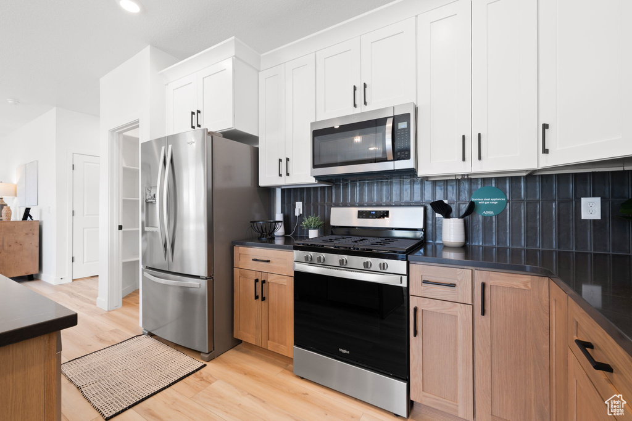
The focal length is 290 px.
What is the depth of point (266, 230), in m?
2.525
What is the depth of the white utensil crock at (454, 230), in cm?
191.8
